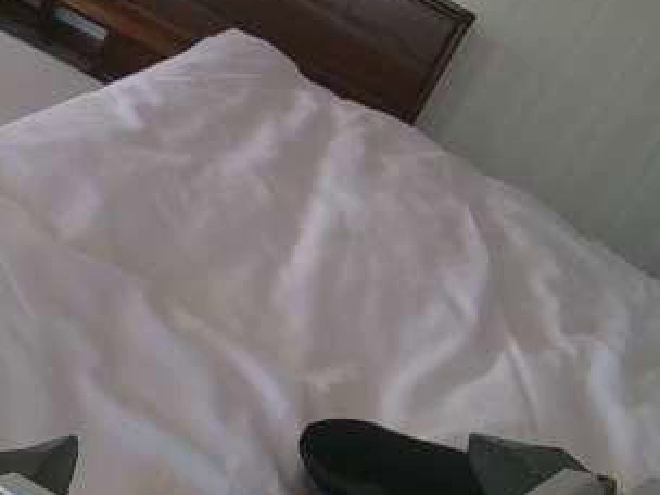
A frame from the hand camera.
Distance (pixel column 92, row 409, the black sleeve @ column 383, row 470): 16.0 centimetres
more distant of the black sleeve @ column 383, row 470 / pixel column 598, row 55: Pixel column 598, row 55
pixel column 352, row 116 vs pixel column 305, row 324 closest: Pixel column 305, row 324
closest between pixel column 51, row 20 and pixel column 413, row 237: Pixel column 413, row 237
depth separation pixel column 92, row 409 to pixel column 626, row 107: 309.5 centimetres
